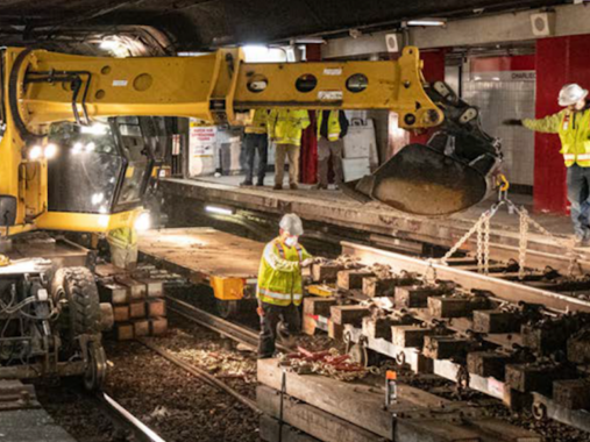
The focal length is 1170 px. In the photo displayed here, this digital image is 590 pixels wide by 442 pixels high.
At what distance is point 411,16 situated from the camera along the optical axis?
16737mm

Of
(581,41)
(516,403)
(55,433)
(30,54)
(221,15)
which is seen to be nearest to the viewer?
(55,433)

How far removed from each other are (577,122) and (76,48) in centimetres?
976

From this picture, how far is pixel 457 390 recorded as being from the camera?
9545 mm

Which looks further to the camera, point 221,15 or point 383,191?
point 221,15

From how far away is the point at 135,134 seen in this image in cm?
1259

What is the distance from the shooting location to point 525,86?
2089cm

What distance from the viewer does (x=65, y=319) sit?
39.0 ft

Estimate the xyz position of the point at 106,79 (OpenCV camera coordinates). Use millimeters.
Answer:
(-1779, -1334, 10993)

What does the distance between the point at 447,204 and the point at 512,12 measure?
6782 millimetres

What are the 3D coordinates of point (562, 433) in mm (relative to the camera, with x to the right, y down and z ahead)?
(2129, 1689, 9283)

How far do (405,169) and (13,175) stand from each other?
408 cm

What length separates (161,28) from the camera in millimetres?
22597

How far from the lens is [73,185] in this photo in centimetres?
1214

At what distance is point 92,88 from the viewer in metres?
11.0

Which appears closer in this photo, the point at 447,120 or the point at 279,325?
the point at 447,120

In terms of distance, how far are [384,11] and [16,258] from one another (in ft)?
25.5

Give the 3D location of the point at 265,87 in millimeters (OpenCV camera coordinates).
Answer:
(-252, -1156, 10115)

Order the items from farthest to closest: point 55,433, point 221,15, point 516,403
point 221,15 → point 516,403 → point 55,433

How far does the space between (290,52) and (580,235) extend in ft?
32.7

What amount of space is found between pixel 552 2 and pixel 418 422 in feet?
26.5

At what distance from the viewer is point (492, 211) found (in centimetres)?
1049

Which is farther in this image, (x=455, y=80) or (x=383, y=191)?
(x=455, y=80)
